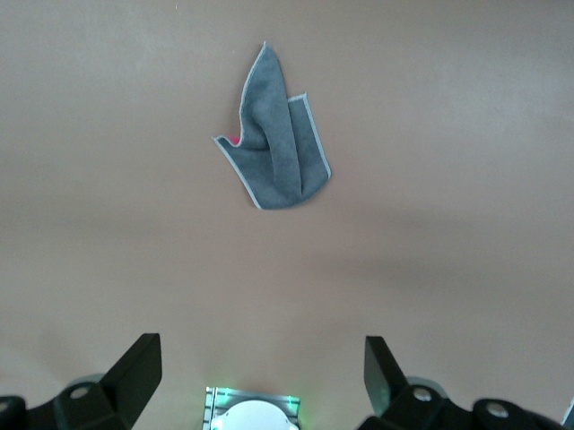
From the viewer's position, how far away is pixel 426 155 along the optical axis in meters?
0.585

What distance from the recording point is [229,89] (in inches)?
21.73

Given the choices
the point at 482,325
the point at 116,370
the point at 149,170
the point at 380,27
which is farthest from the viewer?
the point at 482,325

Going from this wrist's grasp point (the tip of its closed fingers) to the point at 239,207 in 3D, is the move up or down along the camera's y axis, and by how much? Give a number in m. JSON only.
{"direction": "up", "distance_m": 0.075}

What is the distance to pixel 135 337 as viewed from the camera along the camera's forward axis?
26.83 inches

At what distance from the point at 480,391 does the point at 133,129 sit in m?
0.854

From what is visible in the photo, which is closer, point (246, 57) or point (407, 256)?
point (246, 57)

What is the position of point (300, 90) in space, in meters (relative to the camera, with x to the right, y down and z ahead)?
(0.019, -0.202, 0.554)

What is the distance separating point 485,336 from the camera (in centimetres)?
69.1

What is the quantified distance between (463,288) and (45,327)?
813 millimetres

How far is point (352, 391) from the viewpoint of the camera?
726 mm

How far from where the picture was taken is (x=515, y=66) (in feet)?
1.788

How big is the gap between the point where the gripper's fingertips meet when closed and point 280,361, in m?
0.587

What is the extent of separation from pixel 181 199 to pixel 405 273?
1.409 ft

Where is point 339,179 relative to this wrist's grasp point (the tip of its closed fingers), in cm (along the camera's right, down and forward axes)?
(9.7, -12.3, 43.2)

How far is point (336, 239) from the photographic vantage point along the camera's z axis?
2.056 ft

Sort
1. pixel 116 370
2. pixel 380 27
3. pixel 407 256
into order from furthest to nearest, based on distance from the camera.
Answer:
pixel 407 256 → pixel 380 27 → pixel 116 370

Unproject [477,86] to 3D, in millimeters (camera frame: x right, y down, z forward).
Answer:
(303, -209, 553)

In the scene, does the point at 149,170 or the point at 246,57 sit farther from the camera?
the point at 149,170

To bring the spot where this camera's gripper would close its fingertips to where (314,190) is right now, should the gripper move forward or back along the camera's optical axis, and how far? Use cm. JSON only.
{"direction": "forward", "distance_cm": 42.8}

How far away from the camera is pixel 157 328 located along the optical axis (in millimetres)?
676

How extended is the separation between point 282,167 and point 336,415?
553 millimetres

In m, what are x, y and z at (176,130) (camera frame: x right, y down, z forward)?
(-0.186, -0.141, 0.568)

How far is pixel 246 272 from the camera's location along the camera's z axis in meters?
0.643

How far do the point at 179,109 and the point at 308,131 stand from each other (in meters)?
0.212

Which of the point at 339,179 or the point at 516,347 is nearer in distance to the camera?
the point at 339,179

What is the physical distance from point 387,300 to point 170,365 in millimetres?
453
